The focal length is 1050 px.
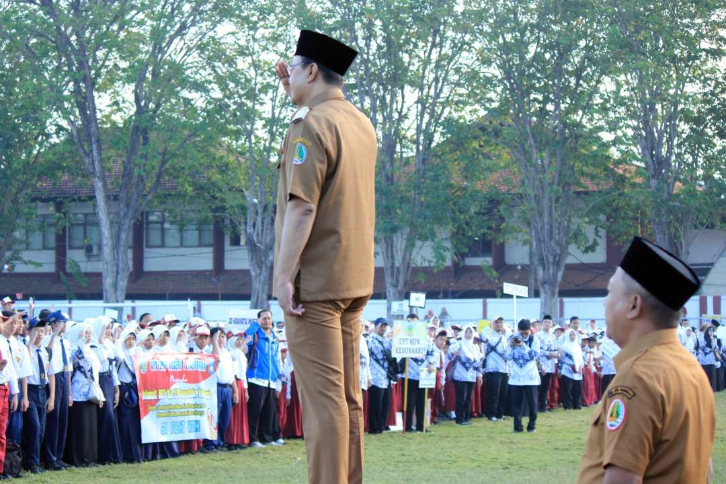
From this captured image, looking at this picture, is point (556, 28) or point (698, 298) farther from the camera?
point (698, 298)

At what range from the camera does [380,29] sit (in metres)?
34.6

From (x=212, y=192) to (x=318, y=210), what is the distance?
41.0 metres

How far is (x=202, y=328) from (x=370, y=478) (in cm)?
611

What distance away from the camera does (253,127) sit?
3700cm

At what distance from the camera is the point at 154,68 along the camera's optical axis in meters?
35.4

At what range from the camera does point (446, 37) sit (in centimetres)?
3475

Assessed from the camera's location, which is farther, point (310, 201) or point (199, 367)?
point (199, 367)

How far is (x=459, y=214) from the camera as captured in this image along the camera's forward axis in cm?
3862

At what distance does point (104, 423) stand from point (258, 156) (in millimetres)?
24541

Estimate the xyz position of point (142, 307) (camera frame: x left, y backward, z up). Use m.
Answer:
(6.41, -30.61, -1.91)

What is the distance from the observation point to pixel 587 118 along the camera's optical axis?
34.0m

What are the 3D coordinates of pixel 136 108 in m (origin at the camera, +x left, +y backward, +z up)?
(7.88, -36.66, 4.63)

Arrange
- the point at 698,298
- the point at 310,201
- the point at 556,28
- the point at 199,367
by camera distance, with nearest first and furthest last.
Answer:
the point at 310,201 < the point at 199,367 < the point at 556,28 < the point at 698,298

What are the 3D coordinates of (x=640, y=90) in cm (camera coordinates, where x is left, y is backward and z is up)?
(-867, -3297, 473)

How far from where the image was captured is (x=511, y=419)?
2286 centimetres

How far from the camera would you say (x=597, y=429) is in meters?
3.50

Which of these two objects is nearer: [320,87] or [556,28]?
[320,87]

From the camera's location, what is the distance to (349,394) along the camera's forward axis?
4.71m

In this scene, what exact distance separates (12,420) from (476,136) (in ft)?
86.7

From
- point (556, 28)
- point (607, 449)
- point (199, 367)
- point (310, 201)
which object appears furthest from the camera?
point (556, 28)

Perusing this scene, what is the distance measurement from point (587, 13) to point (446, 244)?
48.3 feet

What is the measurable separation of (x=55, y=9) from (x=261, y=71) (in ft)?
23.1
